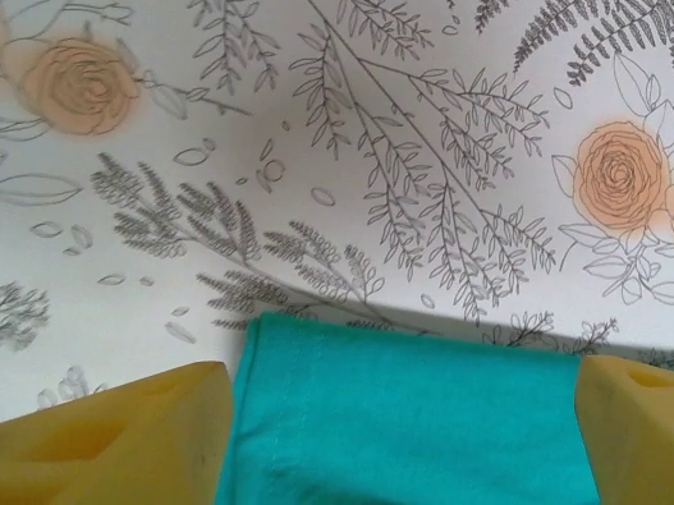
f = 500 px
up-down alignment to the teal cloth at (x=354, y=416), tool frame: 0.052m down.
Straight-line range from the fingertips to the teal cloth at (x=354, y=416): 0.065m.
